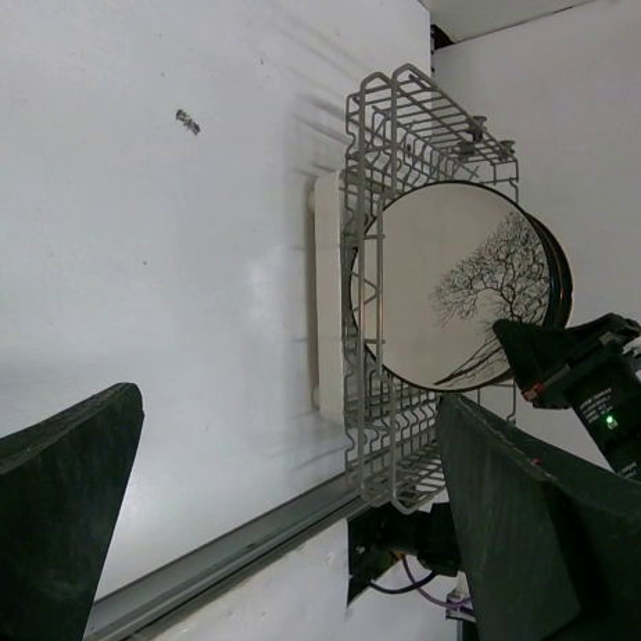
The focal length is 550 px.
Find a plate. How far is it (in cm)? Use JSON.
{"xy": [469, 262], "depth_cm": 56.0}
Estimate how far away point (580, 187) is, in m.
0.88
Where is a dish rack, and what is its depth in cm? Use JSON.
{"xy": [414, 138], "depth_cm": 74.1}
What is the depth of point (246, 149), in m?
0.54
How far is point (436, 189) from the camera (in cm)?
56.5
